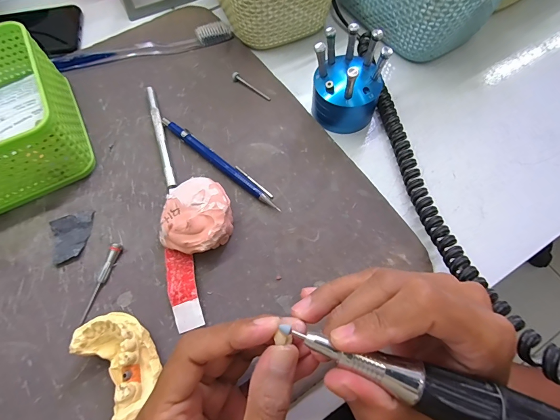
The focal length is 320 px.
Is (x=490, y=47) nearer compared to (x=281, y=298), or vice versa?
(x=281, y=298)

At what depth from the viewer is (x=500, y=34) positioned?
337 millimetres

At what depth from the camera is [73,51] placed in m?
0.339

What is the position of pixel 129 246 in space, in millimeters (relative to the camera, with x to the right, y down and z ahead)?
(-117, 28, 253)

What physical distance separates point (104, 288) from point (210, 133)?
155 mm

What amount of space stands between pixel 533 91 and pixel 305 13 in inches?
9.11

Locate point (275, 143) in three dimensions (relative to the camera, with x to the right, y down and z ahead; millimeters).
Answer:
(-4, -59, 288)

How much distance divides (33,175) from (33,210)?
0.115 feet

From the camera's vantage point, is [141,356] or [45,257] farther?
[45,257]

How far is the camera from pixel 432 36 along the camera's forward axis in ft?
0.944

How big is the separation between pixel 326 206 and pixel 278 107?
11.0 cm

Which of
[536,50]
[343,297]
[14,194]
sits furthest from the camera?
[536,50]

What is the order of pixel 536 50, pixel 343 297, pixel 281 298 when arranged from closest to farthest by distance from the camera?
pixel 343 297 → pixel 281 298 → pixel 536 50

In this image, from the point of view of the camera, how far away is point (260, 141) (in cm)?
29.0

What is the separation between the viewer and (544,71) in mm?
311

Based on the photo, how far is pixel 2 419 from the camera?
0.206 metres

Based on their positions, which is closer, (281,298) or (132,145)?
(281,298)

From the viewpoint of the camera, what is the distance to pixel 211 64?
12.99 inches

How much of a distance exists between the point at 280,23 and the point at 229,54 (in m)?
0.062

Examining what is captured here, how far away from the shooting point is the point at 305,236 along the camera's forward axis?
25.2 cm

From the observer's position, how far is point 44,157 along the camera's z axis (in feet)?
0.802

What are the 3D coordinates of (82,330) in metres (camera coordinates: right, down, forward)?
(-0.124, 0.076, 0.204)

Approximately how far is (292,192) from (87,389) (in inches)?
7.79
